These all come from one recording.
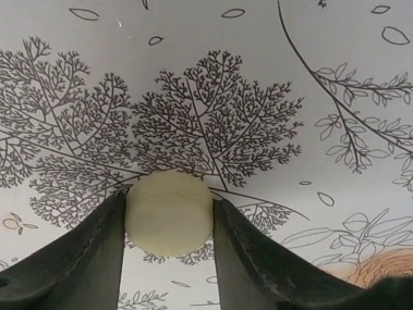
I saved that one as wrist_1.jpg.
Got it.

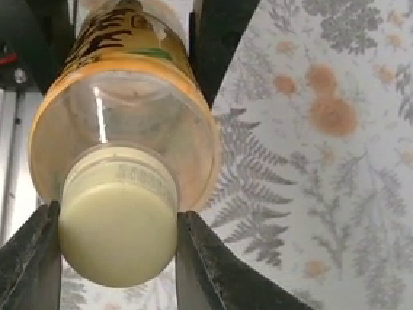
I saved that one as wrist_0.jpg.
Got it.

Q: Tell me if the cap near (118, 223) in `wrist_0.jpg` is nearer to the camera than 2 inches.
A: Nope.
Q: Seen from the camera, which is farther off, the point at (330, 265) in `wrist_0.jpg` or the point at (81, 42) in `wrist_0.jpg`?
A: The point at (330, 265) in `wrist_0.jpg`.
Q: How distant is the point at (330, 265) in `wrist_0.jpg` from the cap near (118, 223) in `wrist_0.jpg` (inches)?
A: 16.0 inches.
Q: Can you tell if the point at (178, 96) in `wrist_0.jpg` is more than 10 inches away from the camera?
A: Nope.
